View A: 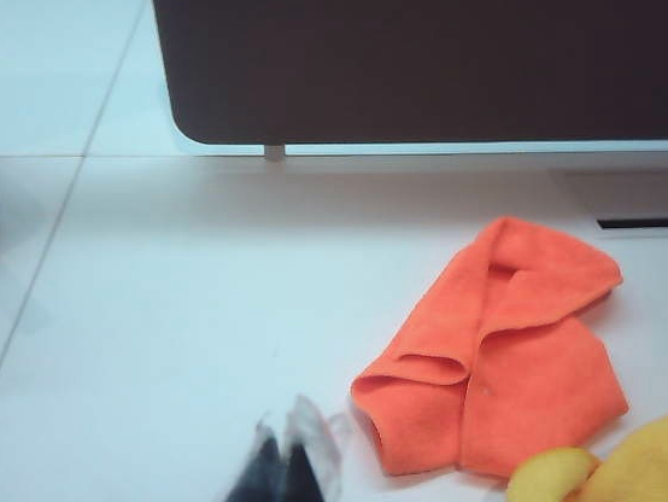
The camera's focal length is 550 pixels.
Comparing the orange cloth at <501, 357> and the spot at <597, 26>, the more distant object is the spot at <597, 26>.
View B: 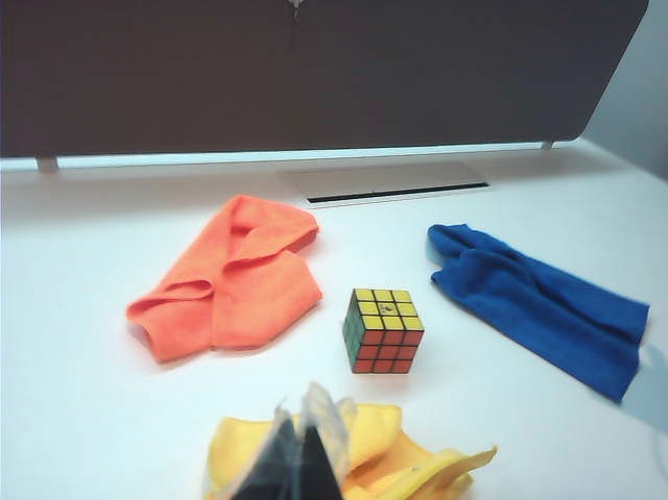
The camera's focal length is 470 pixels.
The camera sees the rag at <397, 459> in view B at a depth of 37 centimeters.
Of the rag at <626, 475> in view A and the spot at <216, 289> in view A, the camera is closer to the rag at <626, 475> in view A.
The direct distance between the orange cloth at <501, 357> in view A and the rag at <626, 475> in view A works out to 11 centimeters.
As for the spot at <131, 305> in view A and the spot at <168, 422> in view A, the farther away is the spot at <131, 305> in view A.
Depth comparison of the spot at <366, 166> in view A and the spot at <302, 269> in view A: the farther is the spot at <366, 166> in view A.
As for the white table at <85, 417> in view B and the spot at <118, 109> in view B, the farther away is the spot at <118, 109> in view B.
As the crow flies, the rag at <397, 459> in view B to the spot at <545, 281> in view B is 34 centimeters.
